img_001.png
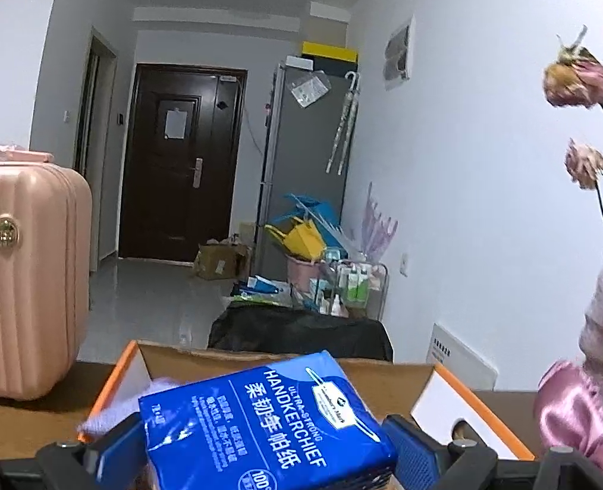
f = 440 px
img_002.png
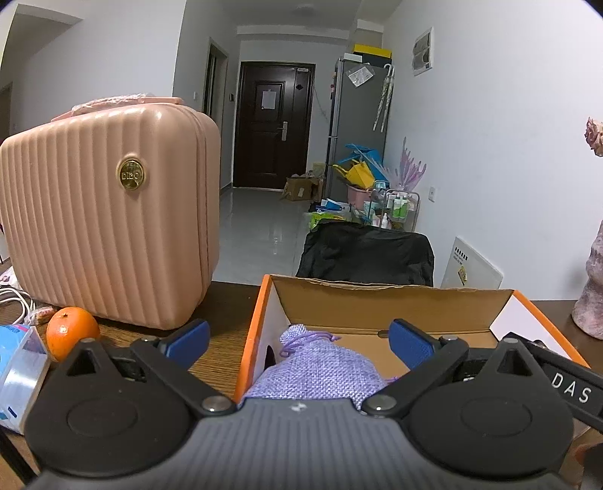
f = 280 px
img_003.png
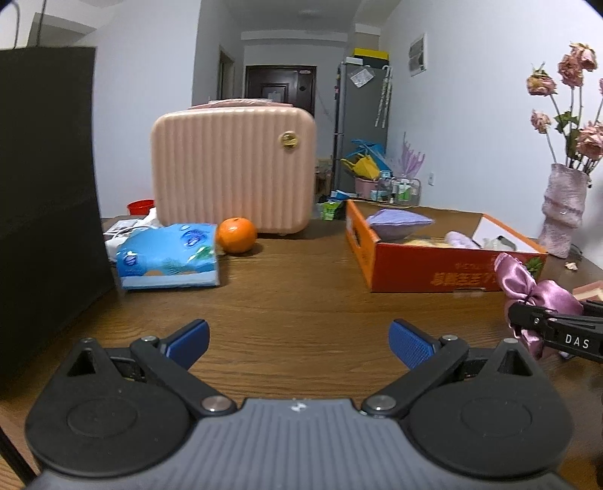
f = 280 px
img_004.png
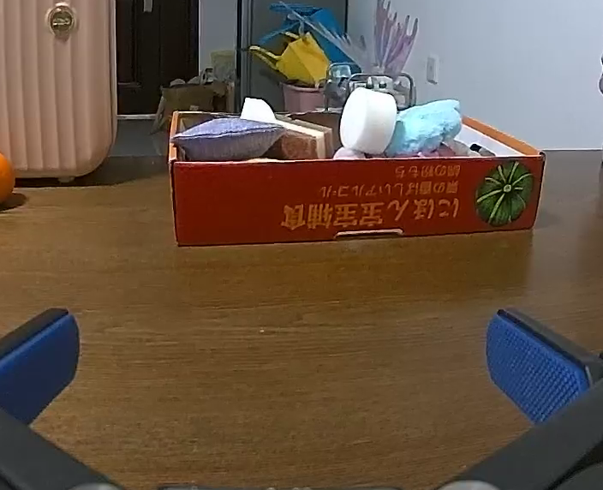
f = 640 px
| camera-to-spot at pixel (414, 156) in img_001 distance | 1.92 m. |
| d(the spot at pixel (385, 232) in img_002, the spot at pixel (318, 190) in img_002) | 2.89 m. |
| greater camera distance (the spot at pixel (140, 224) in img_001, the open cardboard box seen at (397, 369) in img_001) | The spot at pixel (140, 224) in img_001. |
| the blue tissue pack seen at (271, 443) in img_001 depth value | 0.12 m. |
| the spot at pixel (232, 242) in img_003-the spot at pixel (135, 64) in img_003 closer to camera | The spot at pixel (232, 242) in img_003. |
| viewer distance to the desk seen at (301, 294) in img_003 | 0.36 m. |
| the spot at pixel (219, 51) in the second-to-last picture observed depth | 2.74 m. |
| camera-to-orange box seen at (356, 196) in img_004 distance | 0.53 m. |
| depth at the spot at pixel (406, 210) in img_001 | 1.95 m. |
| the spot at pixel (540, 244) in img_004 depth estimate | 0.54 m. |
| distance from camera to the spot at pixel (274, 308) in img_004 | 0.43 m. |
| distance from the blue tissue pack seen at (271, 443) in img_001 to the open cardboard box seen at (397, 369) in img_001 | 0.37 m. |
